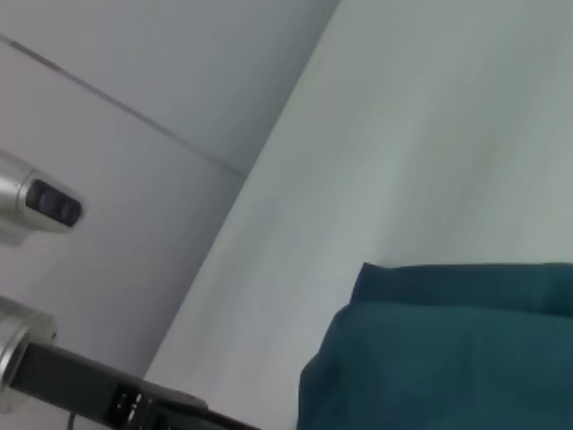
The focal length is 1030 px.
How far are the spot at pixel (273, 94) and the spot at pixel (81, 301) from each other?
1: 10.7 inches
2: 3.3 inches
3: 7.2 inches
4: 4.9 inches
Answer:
1
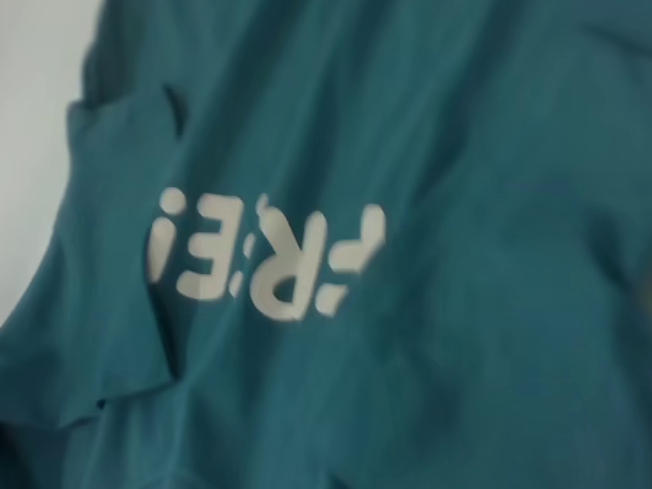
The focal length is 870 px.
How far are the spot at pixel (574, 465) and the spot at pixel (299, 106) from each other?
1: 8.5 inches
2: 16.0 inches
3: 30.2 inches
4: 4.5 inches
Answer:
1
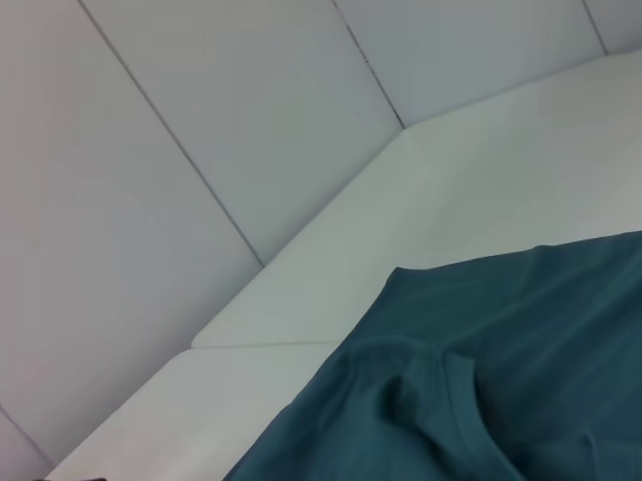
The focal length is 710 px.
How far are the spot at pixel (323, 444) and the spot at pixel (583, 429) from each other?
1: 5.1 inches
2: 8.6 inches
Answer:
2
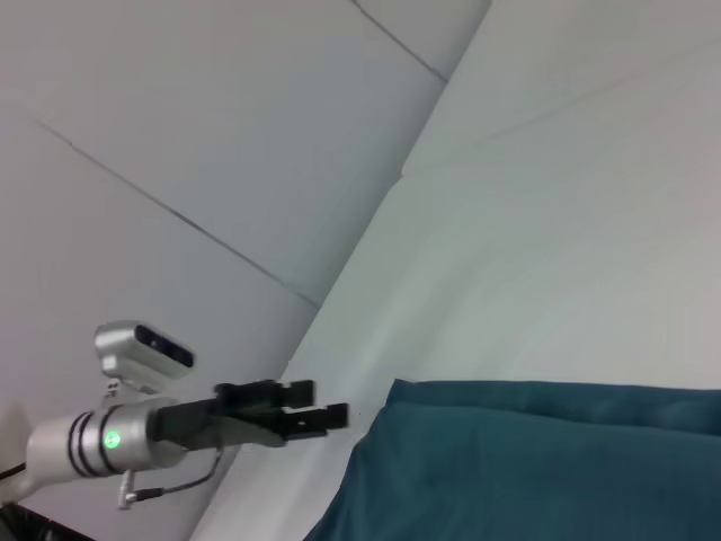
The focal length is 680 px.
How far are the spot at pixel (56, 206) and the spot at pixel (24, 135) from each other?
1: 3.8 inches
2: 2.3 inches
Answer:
1
